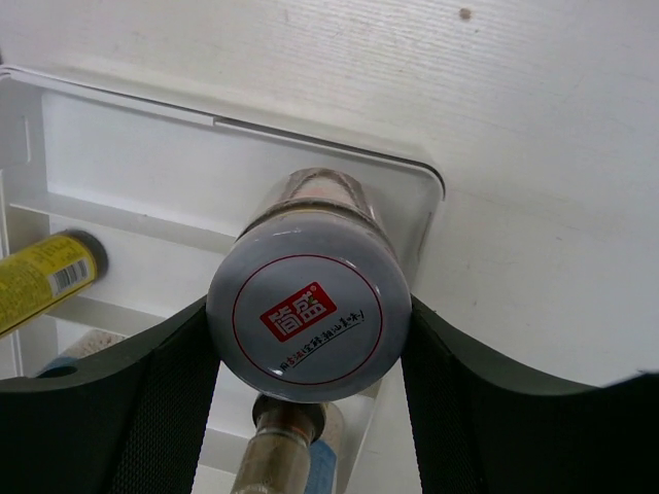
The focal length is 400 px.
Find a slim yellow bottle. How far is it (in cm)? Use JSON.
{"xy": [51, 270], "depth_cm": 25.1}
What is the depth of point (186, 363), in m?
0.104
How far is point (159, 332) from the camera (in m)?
0.100
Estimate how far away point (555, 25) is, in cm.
21.9
